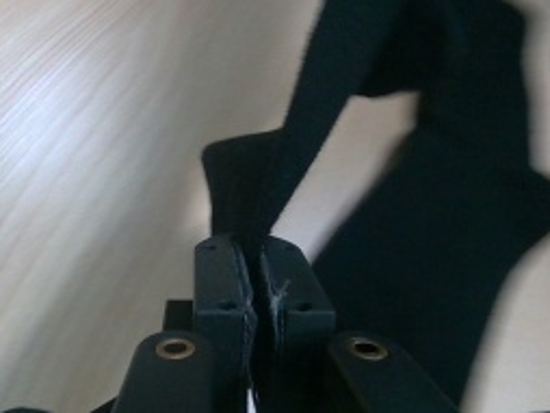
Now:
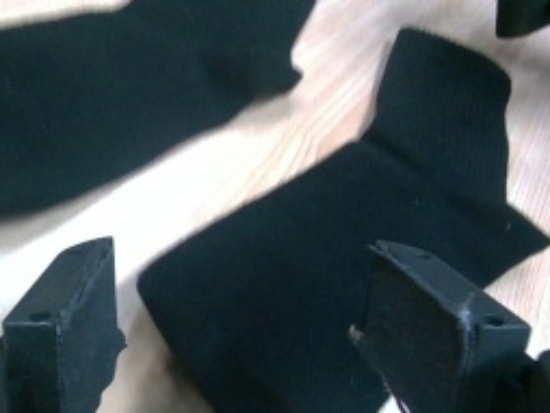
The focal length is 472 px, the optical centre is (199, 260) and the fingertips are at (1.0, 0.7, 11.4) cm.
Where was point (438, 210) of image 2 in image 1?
[491, 187]
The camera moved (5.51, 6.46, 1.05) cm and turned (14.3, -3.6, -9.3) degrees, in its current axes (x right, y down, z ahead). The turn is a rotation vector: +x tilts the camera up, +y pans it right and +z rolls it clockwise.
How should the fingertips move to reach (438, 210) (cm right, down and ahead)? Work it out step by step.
In image 1: (491, 187)
Lens distortion: small
With the camera's turn undone = (491, 187) rotated by (-14.3, 3.6, 9.3) degrees = (534, 358)
Parallax in y = 358 - 210 = 148 px
Pixels from centre = 358 - 260 = 98 px
Depth = (focal length · move down - pixels from centre · move ahead) / parallax = (472 · 6.46 - 98 · 1.05) / 148 = (3049.12 - 102.9) / 148 = 2946.22 / 148 = 19.9 cm
Right of the camera = (x - centre x) · depth / focal length = (438 - 199) · 19.9 / 472 = 10.1 cm
Down from the camera = (y - centre y) · depth / focal length = (210 - 260) · 19.9 / 472 = -2.1 cm
From the fingertips = (right, down, depth) - fingertips = (10.1, -2.1, 19.9) - (1.0, 0.7, 11.4) = (9.1, -2.8, 8.5) cm
Between the fingers? no
